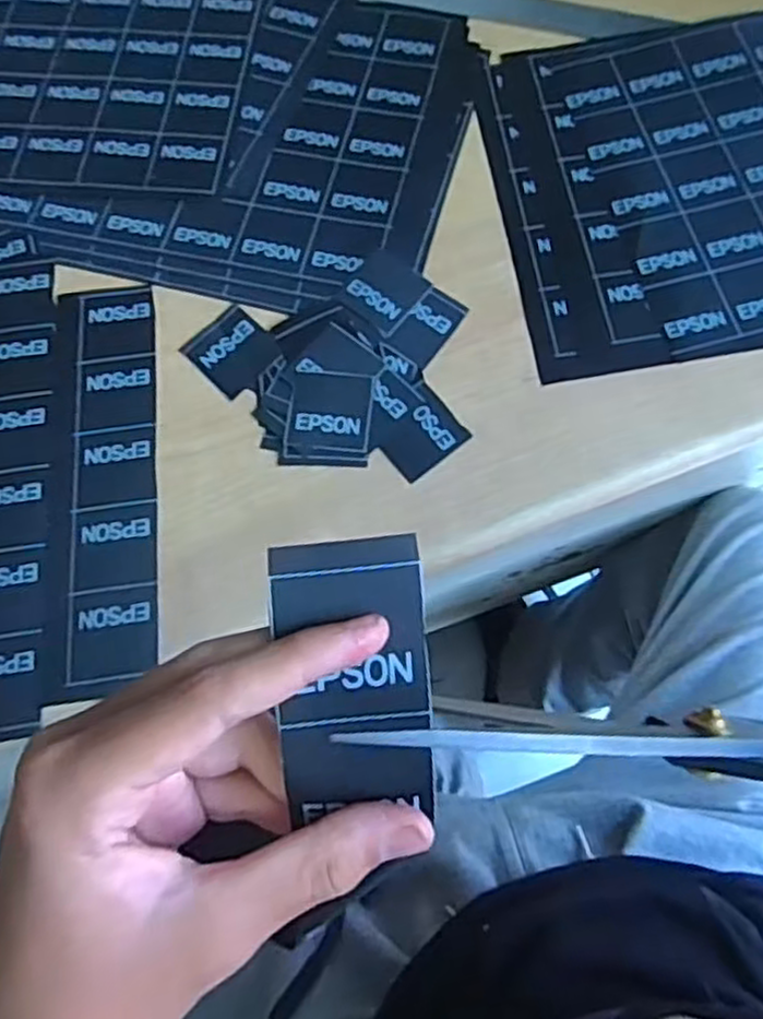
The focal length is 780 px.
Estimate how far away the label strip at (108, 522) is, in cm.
38.3
